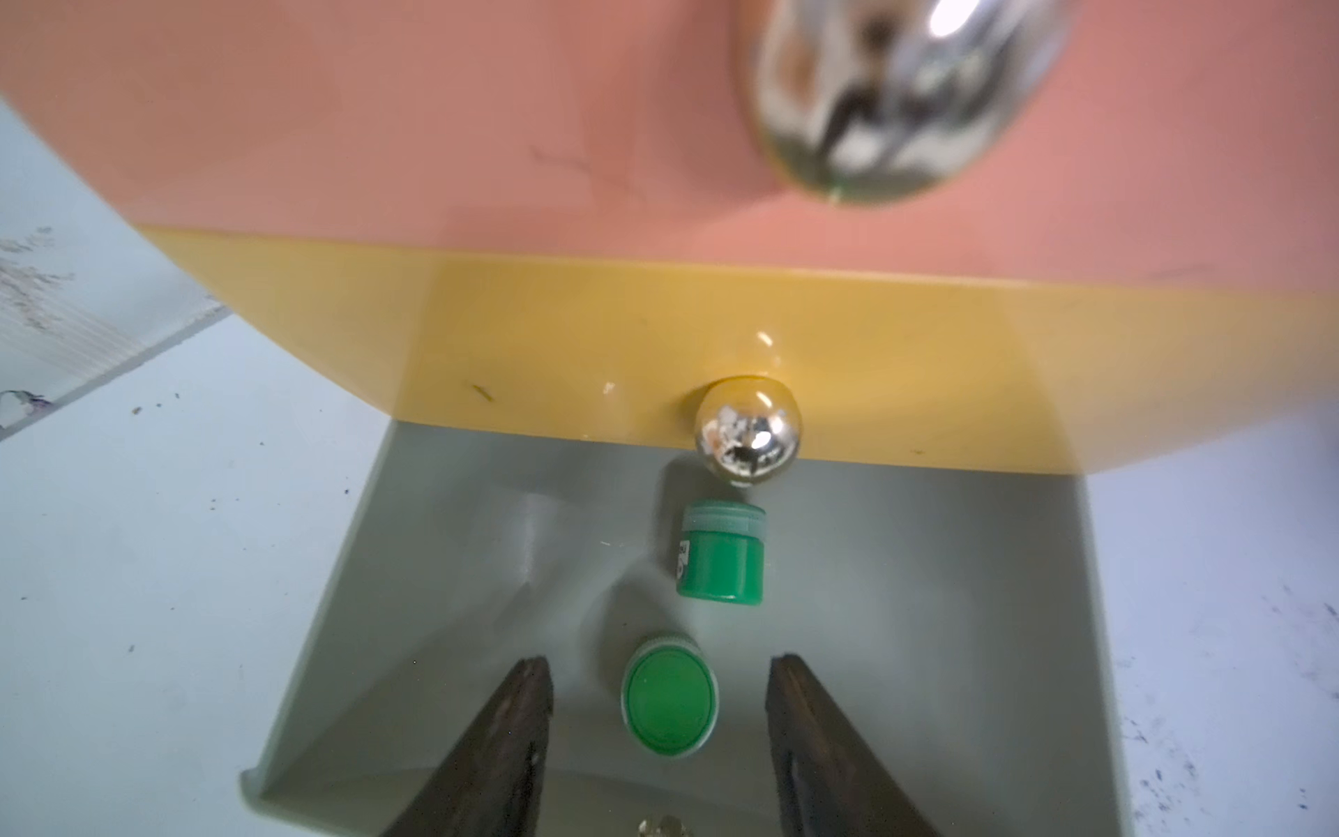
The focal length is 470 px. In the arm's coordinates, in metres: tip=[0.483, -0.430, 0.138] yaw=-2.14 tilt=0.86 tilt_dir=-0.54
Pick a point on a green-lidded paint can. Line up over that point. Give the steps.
Green-lidded paint can: at (671, 692)
Going straight down, the gripper lands at: (668, 652)
Offset right in the picture ≈ 0.001 m
Offset up in the picture ≈ -0.012 m
Picture right, in the arm's axes = (cos(yaw), sin(yaw)) = (cos(-2.14), sin(-2.14)) = (-0.539, -0.842)
Picture up, in the arm's axes = (-sin(yaw), cos(yaw)) = (0.842, -0.539)
Move = offset right × picture right + offset up × picture up = 0.001 × (-0.539, -0.842) + (-0.012) × (0.842, -0.539) = (-0.011, 0.006) m
Target = tip + move = (0.483, -0.430) + (-0.011, 0.006) = (0.472, -0.424) m
Length of the move = √((-0.011)² + 0.006²) = 0.013 m
Lined up to begin with (within 0.02 m)? 0.013 < 0.02, so yes
